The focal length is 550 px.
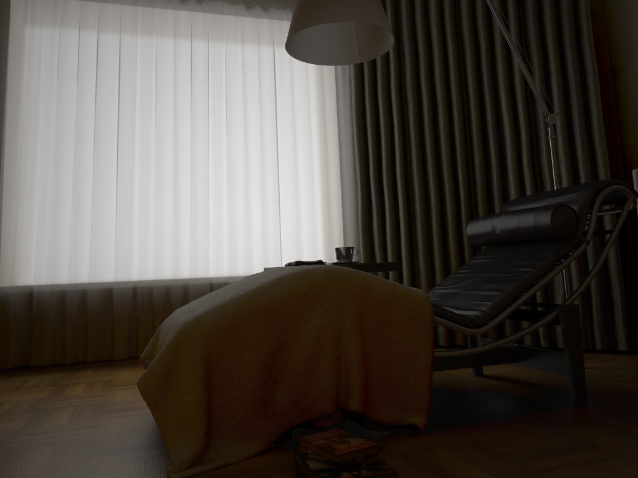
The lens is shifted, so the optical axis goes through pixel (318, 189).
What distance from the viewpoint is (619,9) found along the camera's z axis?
125 inches

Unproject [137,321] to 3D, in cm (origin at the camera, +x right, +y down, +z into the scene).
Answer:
(-106, 77, 323)

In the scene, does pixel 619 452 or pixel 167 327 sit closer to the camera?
pixel 619 452

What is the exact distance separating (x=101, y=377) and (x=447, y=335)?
75.9 inches

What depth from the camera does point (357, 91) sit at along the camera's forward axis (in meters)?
3.72

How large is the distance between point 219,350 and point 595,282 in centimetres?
222

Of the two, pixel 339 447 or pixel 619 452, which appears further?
pixel 619 452

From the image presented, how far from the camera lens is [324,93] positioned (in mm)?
3769

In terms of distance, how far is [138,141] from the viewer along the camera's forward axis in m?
3.39

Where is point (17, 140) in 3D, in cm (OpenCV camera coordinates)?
(-174, -28, 317)

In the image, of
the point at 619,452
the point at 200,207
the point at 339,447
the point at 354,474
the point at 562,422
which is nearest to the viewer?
the point at 354,474

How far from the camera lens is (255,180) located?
357 centimetres

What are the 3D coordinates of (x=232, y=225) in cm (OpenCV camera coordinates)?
(-54, 23, 344)

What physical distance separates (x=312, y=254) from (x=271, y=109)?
100 cm

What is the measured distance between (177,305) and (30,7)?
78.1 inches

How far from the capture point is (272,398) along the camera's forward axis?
1.57 metres

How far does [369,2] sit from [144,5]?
1920mm

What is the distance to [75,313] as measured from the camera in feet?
10.2

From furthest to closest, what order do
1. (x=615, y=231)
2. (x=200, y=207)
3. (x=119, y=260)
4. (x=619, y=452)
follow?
(x=200, y=207) > (x=119, y=260) > (x=615, y=231) > (x=619, y=452)

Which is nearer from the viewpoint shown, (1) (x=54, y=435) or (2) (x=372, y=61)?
(1) (x=54, y=435)

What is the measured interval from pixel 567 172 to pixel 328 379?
6.92 feet

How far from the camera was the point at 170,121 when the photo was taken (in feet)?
11.3

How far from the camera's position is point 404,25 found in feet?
11.9
